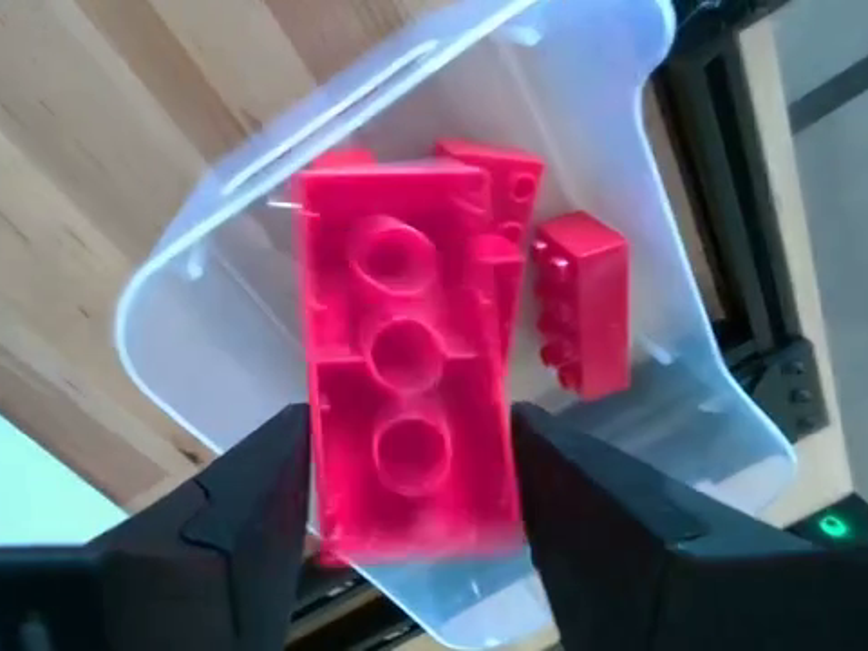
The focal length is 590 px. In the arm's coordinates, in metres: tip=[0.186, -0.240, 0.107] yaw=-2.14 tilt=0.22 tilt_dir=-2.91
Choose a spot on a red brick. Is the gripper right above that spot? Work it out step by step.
Red brick: pixel (404, 425)
Where the gripper would land: (419, 428)
Error right in the image ~ -0.005 m
Error up in the image ~ 0.005 m
Image right, in the arm's axes = (cos(yaw), sin(yaw)) = (cos(-2.14), sin(-2.14)) = (-0.539, -0.842)
Image up, in the arm's axes = (-sin(yaw), cos(yaw)) = (0.842, -0.539)
Move = error right * image right + error up * image up = -0.005 * (-0.539, -0.842) + 0.005 * (0.842, -0.539) = (0.007, 0.002) m
New position = tip + move = (0.186, -0.240) + (0.007, 0.002) = (0.193, -0.238) m
Distance to move = sqrt(0.007**2 + 0.002**2) = 0.007 m
Lined up (within 0.02 m)? 0.007 < 0.02, so yes
